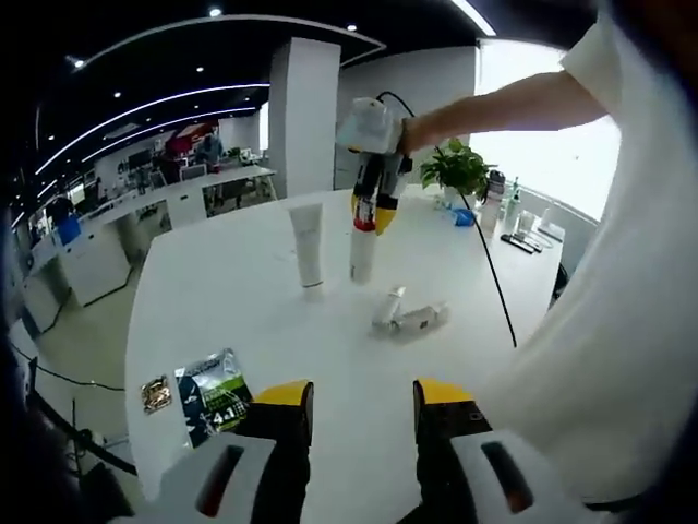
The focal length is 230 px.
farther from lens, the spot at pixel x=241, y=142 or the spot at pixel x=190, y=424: the spot at pixel x=241, y=142
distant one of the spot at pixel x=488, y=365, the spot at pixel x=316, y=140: the spot at pixel x=316, y=140
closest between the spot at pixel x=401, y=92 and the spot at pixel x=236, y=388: the spot at pixel x=236, y=388
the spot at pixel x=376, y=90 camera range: 2.49 m
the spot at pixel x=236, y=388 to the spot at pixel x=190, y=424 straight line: 0.10 m
